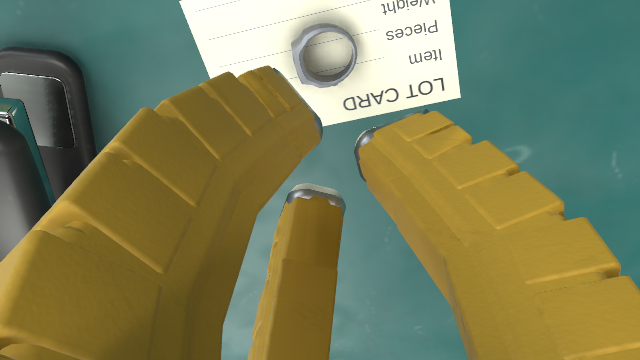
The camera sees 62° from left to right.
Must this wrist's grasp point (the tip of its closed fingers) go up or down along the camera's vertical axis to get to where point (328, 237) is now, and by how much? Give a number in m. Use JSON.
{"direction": "down", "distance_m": 0.018}

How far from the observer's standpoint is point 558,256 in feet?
0.27

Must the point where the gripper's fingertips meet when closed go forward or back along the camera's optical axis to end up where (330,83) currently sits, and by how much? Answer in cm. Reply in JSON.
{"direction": "forward", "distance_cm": 8.0}

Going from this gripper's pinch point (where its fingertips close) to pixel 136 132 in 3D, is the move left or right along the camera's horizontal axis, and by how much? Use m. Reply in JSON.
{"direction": "left", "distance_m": 0.027}

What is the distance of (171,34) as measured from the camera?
214 mm

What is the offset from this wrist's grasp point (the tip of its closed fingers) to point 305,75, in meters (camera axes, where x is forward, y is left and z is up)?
(0.076, 0.008, 0.037)

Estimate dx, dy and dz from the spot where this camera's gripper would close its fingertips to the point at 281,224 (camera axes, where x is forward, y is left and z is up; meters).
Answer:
(0.001, 0.012, -0.015)

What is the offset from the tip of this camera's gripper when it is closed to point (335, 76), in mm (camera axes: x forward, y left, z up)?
(83, -4, 38)

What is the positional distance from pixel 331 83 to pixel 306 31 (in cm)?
2.3

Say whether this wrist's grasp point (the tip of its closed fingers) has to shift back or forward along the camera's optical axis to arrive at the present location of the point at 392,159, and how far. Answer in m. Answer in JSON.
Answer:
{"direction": "back", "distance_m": 0.018}

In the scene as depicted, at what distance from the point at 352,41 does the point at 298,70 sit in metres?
0.02

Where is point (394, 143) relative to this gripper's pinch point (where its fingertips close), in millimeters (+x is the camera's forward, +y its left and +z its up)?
(-15, -14, 4)

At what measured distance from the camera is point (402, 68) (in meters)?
0.22

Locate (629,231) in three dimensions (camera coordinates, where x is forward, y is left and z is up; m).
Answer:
(0.265, -0.153, -0.025)

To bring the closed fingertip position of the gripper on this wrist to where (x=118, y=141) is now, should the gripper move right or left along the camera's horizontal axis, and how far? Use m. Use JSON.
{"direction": "left", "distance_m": 0.028}

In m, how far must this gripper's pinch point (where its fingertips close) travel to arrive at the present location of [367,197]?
0.12

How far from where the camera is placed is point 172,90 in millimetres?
228

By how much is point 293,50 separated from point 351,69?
2.5cm

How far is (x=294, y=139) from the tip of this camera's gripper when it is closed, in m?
0.03

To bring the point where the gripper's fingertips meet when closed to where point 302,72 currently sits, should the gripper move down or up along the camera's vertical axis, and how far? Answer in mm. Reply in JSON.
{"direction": "up", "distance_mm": 38}
